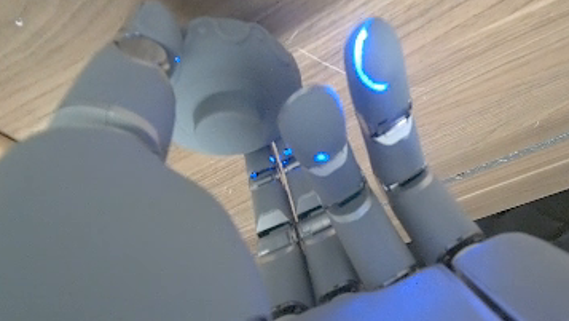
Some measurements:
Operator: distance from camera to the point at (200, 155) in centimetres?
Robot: Approx. 30.3 cm
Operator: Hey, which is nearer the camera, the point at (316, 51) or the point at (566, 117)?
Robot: The point at (316, 51)
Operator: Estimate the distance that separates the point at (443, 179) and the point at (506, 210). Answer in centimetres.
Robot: Approx. 28.5 cm
